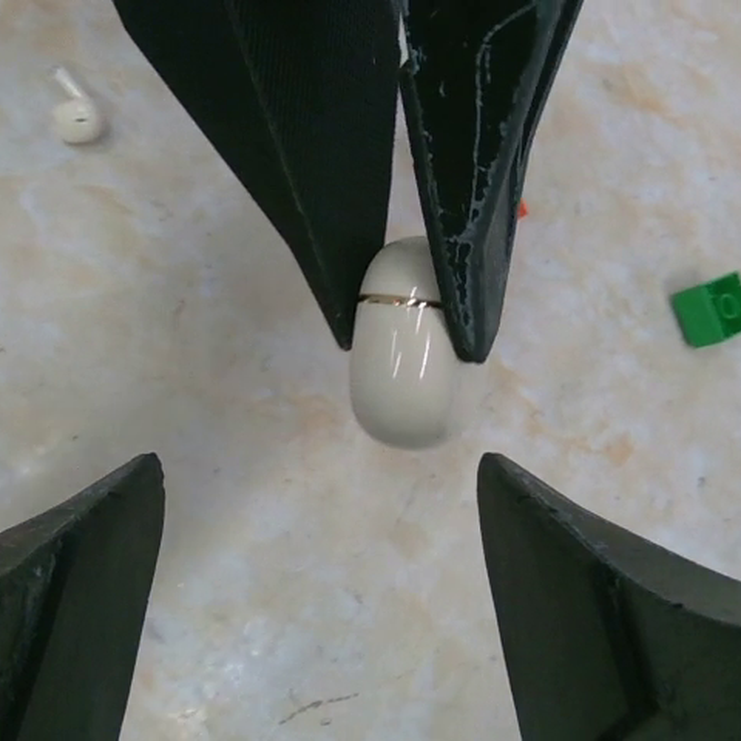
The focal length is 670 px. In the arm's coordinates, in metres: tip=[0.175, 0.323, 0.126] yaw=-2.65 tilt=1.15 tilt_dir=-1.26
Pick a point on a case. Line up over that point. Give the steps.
Case: at (400, 371)
Going straight down, the gripper lands at: (210, 496)
Offset right in the image ≈ 0.004 m
Offset up in the image ≈ 0.016 m
Image right, in the arm's axes = (cos(yaw), sin(yaw)) = (cos(-2.65), sin(-2.65)) = (-0.882, -0.472)
Image up, in the arm's axes = (-sin(yaw), cos(yaw)) = (0.472, -0.882)
Move = offset right × image right + offset up × image up = 0.004 × (-0.882, -0.472) + 0.016 × (0.472, -0.882) = (0.004, -0.016) m
Target = tip + move = (0.175, 0.323) + (0.004, -0.016) = (0.179, 0.307) m
Distance to move = √(0.004² + (-0.016)²) = 0.016 m
Lined up to begin with (within 0.02 m)? 0.016 < 0.02, so yes
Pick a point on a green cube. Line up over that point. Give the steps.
Green cube: at (713, 307)
Going straight down, the gripper lands at: (210, 496)
Offset right in the image ≈ 0.249 m
Offset up in the image ≈ 0.101 m
Image right, in the arm's axes = (cos(yaw), sin(yaw)) = (cos(-2.65), sin(-2.65)) = (-0.882, -0.472)
Image up, in the arm's axes = (-sin(yaw), cos(yaw)) = (0.472, -0.882)
Move = offset right × image right + offset up × image up = 0.249 × (-0.882, -0.472) + 0.101 × (0.472, -0.882) = (-0.172, -0.207) m
Target = tip + move = (0.175, 0.323) + (-0.172, -0.207) = (0.003, 0.116) m
Distance to move = √((-0.172)² + (-0.207)²) = 0.269 m
Lined up to begin with (within 0.02 m)? 0.269 ≥ 0.02, so no
